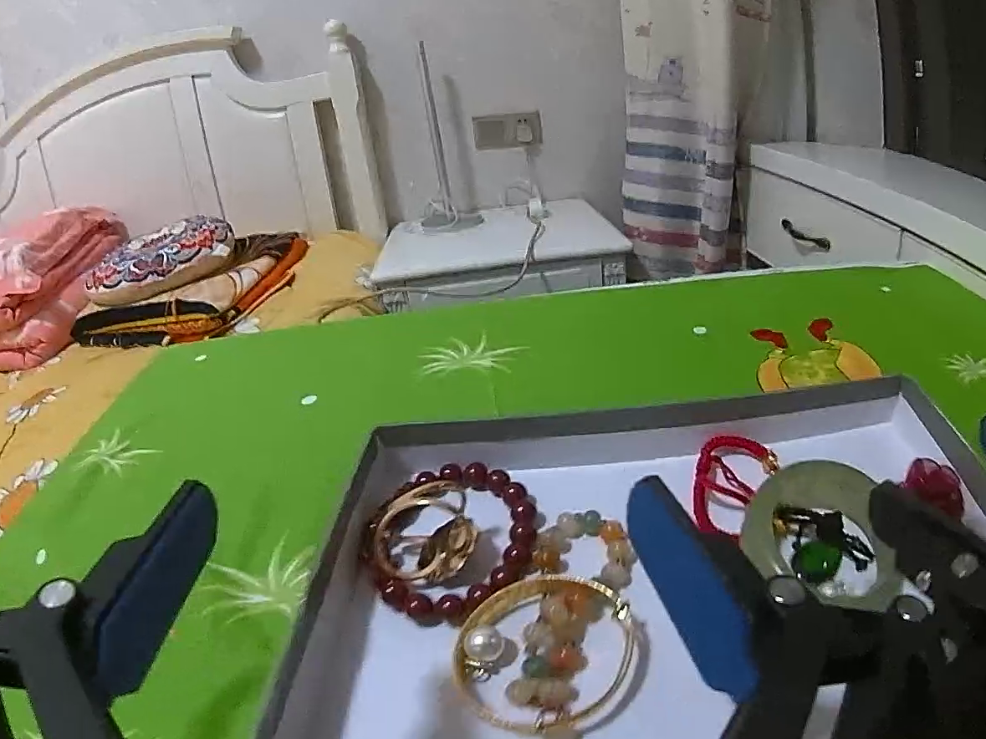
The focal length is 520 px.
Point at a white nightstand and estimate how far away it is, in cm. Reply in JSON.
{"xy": [579, 251], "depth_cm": 95.0}
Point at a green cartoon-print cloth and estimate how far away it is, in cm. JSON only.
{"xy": [273, 417], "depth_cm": 32.0}
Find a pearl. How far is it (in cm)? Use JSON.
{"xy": [487, 647], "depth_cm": 15.1}
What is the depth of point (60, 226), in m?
1.117
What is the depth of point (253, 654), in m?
0.167
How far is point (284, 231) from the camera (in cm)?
134.8
